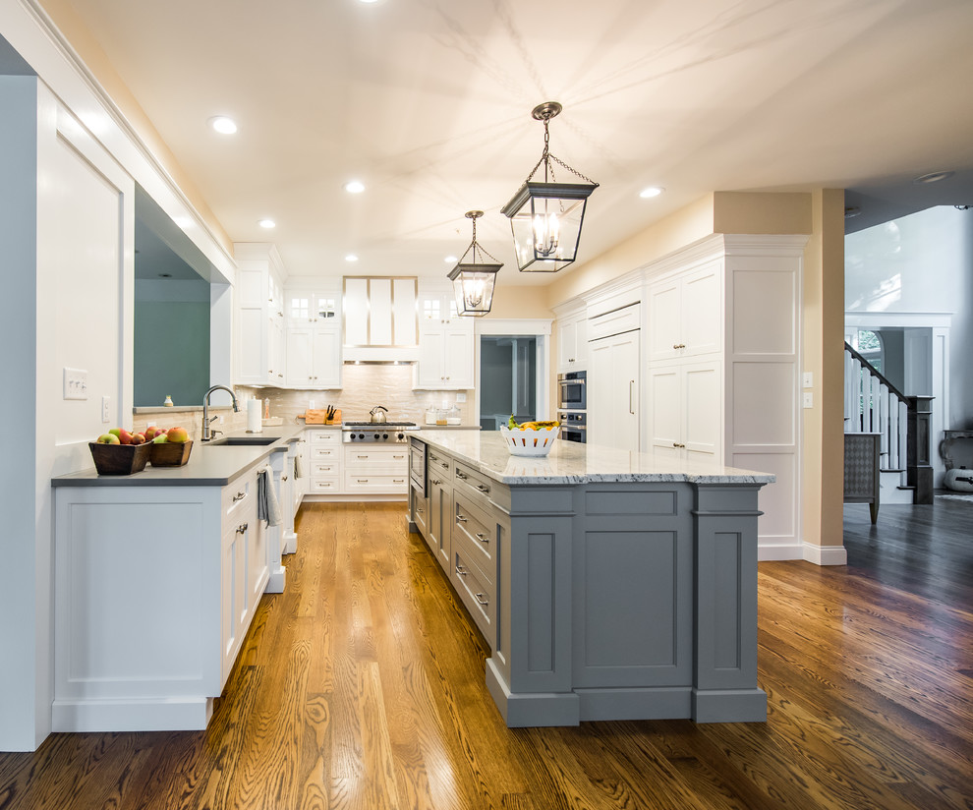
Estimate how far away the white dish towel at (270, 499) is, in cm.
312.5
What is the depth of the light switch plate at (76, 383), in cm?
229.7
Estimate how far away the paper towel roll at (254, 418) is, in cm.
501.2
